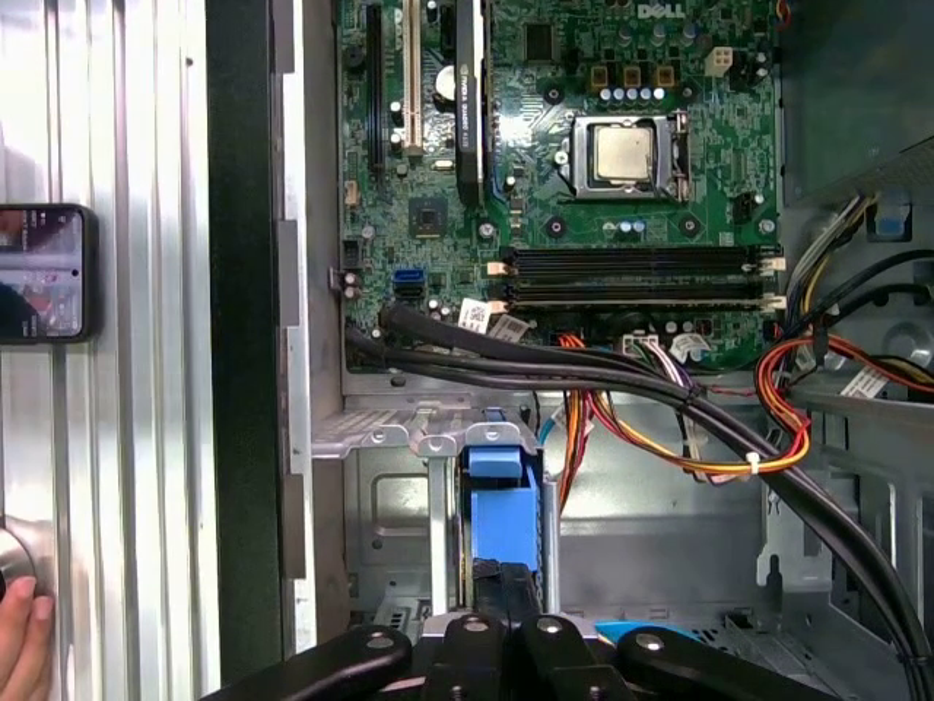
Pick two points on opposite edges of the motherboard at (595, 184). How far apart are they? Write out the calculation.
Actual span ≈ 24.2 cm
Endpoints: (343, 184), (777, 184)
Apparent span = 777 - 343 = 434 px
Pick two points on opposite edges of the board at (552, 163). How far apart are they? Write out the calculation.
Actual span ≈ 24.3 cm
Endpoints: (342, 166), (776, 161)
Apparent span = √((776 - 342)² + (166 - 161)²) = 434 px
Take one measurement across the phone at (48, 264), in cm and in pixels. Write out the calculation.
Actual span ≈ 7.8 cm
Endpoints: (48, 205), (48, 342)
Apparent span = 342 - 205 = 137 px
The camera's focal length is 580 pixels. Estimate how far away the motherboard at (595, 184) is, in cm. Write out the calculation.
Distance from the camera = focal length × actual span / apparent span = 580 × 24.2 / 434 = 32.3 cm
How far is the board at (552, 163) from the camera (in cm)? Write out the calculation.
Distance from the camera = focal length × actual span / apparent span = 580 × 24.3 / 434 = 32.5 cm
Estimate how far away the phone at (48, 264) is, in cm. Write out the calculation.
Distance from the camera = focal length × actual span / apparent span = 580 × 7.8 / 137 = 33.0 cm
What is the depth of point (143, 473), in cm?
34.2
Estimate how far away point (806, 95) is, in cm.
30.7
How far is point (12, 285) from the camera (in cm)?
32.8
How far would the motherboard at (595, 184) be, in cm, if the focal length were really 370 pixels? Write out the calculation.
Distance from the camera = focal length × actual span / apparent span = 370 × 24.2 / 434 = 20.6 cm
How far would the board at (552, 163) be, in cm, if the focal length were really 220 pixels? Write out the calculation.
Distance from the camera = focal length × actual span / apparent span = 220 × 24.3 / 434 = 12.3 cm
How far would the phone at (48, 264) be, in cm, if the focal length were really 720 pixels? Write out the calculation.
Distance from the camera = focal length × actual span / apparent span = 720 × 7.8 / 137 = 41.0 cm
